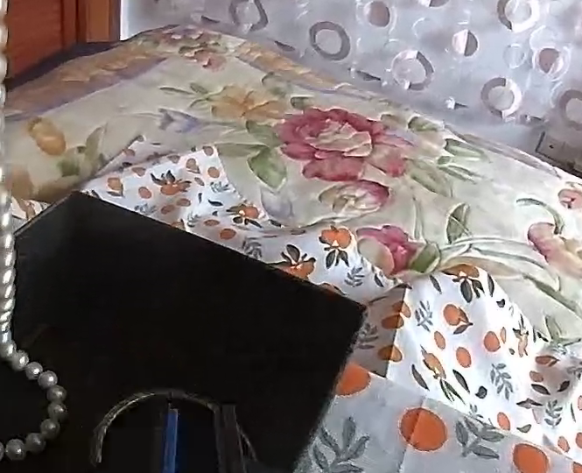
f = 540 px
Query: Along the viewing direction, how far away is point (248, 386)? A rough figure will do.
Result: About 0.20 m.
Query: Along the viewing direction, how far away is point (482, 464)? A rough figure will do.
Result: About 0.20 m.
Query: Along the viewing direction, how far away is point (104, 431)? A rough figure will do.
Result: About 0.17 m.
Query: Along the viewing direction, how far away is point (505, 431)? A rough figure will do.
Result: About 0.22 m.
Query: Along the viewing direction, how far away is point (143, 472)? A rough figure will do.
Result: About 0.09 m.
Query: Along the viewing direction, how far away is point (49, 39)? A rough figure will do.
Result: About 1.11 m.
